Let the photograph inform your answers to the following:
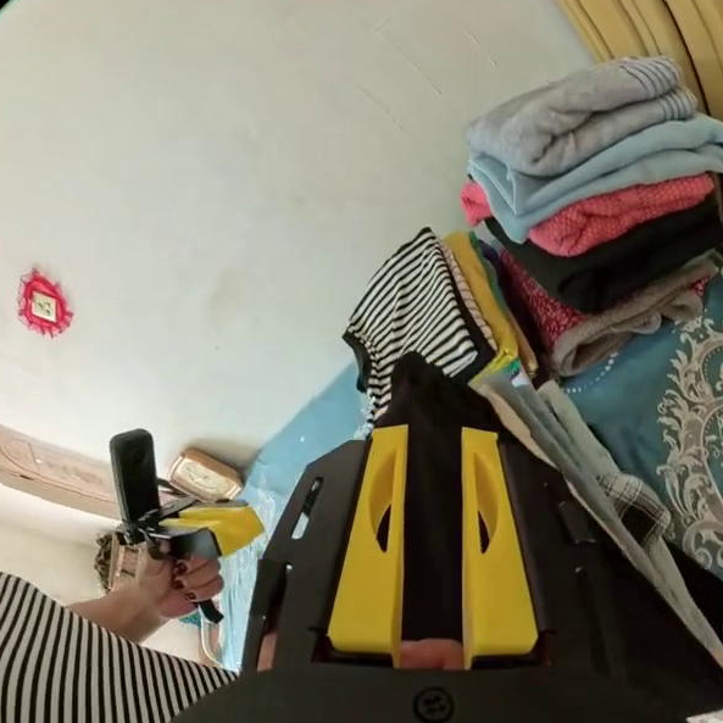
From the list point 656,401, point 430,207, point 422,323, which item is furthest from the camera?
point 430,207

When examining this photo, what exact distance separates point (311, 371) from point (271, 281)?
18.04 inches

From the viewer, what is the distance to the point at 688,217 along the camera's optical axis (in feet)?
1.14

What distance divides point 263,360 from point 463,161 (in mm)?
1029

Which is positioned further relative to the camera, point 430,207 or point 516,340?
point 430,207

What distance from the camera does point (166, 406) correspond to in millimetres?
1604

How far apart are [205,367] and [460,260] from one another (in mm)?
1151

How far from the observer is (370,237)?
106.2cm

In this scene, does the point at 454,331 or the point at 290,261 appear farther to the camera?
the point at 290,261

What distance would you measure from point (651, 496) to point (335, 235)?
3.406 ft

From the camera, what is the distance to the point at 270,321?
128.9 centimetres

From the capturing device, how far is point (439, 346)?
25.20 inches

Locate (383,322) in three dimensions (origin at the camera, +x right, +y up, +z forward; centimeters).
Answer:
(5.2, 9.6, 84.1)

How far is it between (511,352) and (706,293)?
1.466 feet

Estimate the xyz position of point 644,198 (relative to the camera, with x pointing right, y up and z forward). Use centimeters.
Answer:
(37.2, 25.9, 35.3)

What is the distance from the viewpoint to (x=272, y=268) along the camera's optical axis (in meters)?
1.14

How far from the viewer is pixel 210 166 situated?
886mm

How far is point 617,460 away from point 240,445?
5.981ft

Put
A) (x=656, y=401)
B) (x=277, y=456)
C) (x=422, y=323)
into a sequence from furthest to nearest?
(x=277, y=456)
(x=422, y=323)
(x=656, y=401)

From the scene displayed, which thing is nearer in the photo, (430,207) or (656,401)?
(656,401)

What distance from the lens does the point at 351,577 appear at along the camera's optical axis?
63 millimetres

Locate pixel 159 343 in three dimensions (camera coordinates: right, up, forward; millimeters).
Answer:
(-842, 111, 1328)

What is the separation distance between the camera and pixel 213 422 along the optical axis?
1704 mm
